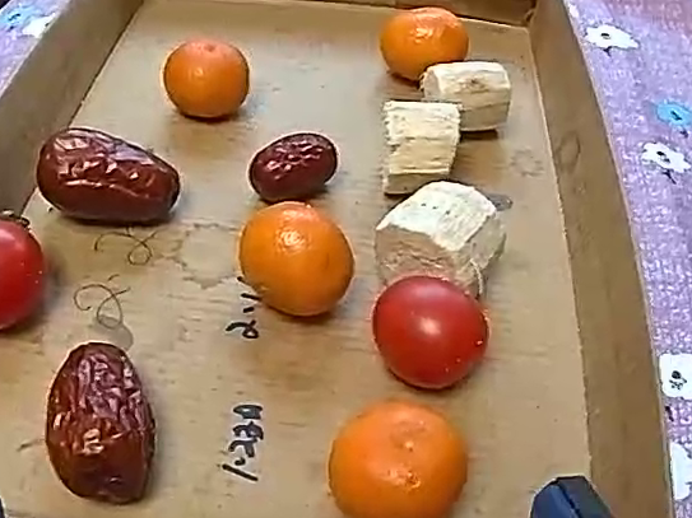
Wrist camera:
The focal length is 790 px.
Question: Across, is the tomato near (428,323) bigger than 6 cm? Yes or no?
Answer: No.

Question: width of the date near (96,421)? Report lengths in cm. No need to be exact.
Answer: Roughly 3 cm.

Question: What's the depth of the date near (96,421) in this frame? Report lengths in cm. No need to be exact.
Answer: Roughly 19 cm.

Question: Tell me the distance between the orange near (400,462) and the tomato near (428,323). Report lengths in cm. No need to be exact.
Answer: Roughly 4 cm.

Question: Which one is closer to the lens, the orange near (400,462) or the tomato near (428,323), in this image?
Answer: The orange.

